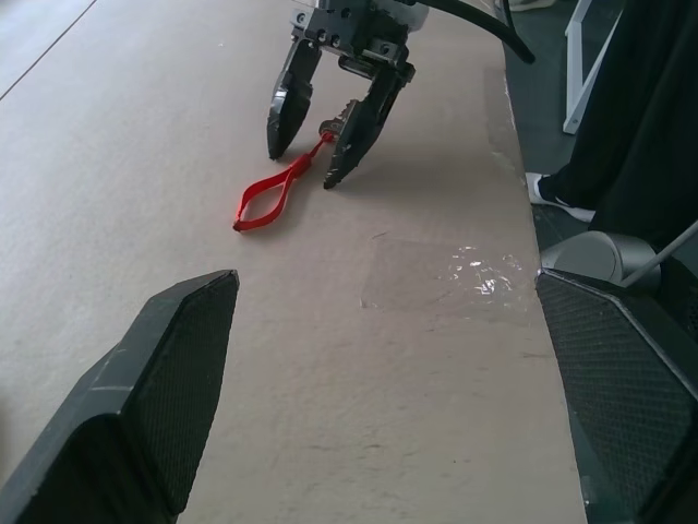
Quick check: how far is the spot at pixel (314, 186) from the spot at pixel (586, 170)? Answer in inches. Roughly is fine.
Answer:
35 in
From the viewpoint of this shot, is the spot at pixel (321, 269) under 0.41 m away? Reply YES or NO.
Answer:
YES
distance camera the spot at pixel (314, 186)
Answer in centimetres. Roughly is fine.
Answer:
27 cm
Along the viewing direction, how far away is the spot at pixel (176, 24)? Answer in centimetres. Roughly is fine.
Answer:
41 cm
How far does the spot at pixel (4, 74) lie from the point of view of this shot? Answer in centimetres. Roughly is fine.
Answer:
36 cm
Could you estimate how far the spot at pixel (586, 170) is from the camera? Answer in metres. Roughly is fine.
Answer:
0.96 m
